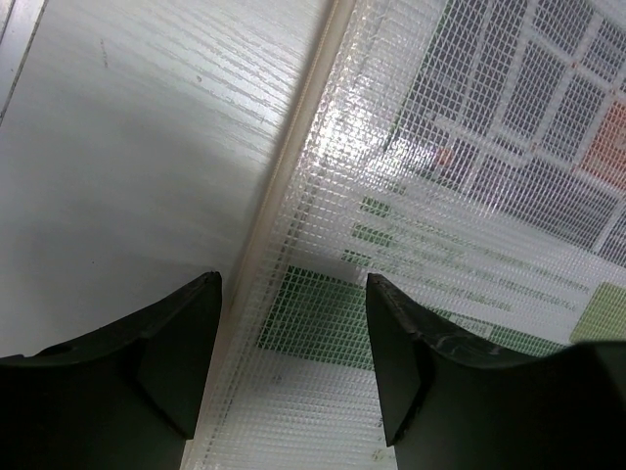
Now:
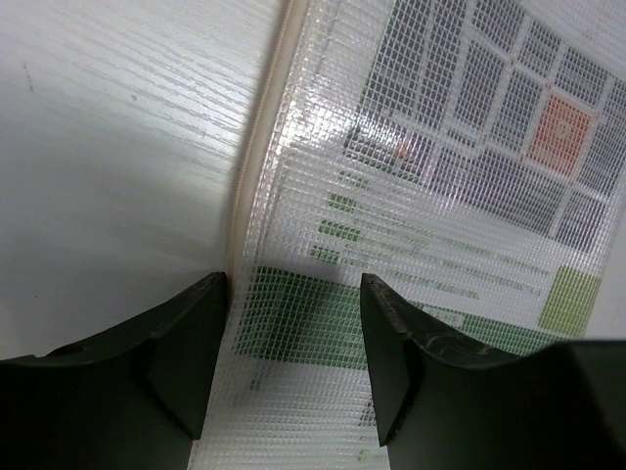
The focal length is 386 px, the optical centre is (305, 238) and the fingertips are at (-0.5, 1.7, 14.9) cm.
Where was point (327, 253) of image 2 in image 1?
[358, 257]
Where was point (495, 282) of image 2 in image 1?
[528, 295]
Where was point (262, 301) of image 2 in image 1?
[286, 299]
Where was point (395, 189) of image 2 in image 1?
[433, 196]
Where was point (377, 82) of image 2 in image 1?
[421, 84]
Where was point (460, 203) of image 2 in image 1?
[500, 212]
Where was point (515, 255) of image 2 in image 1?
[553, 268]
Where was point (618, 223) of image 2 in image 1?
out of view
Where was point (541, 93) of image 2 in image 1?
[603, 99]
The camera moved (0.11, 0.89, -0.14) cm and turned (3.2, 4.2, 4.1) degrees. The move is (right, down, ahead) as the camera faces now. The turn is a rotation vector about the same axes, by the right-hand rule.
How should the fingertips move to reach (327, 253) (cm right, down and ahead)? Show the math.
Match in image 1: (358, 257)
Lens distortion: small
Corrected for the turn = (358, 257) rotated by (-3.2, -4.2, -4.1) degrees = (332, 276)
Shift in y = 276 - 253 = 23 px
Pixels from centre = 276 - 238 = 38 px
Depth = (focal length × move down - pixels from centre × move ahead) / shift = (386 × 0.89 - 38 × (-0.14)) / 23 = (343.54 - (-5.32)) / 23 = 348.86 / 23 = 15.2 cm
Right of the camera = (x - centre x) × depth / focal length = (327 - 305) × 15.2 / 386 = 0.9 cm
Down from the camera = (y - centre y) × depth / focal length = (253 - 238) × 15.2 / 386 = 0.6 cm
From the fingertips = (right, down, depth) - fingertips = (0.9, 0.6, 15.2) - (-0.5, 1.7, 14.9) = (1.4, -1.1, 0.3) cm
Is that point where the fingertips would close? maybe
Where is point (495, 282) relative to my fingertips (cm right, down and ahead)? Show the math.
Match in image 1: (528, 295)
Lens distortion: small
Corrected for the turn = (528, 295) rotated by (-3.2, -4.2, -4.1) degrees = (498, 300)
Shift in y = 300 - 282 = 18 px
Pixels from centre = 300 - 238 = 62 px
Depth = (focal length × move down - pixels from centre × move ahead) / shift = (386 × 0.89 - 62 × (-0.14)) / 18 = (343.54 - (-8.68)) / 18 = 352.22 / 18 = 19.6 cm
Right of the camera = (x - centre x) × depth / focal length = (495 - 305) × 19.6 / 386 = 9.6 cm
Down from the camera = (y - centre y) × depth / focal length = (282 - 238) × 19.6 / 386 = 2.2 cm
From the fingertips = (right, down, depth) - fingertips = (9.6, 2.2, 19.6) - (-0.5, 1.7, 14.9) = (10.1, 0.5, 4.7) cm
Is that point where the fingertips would close? no
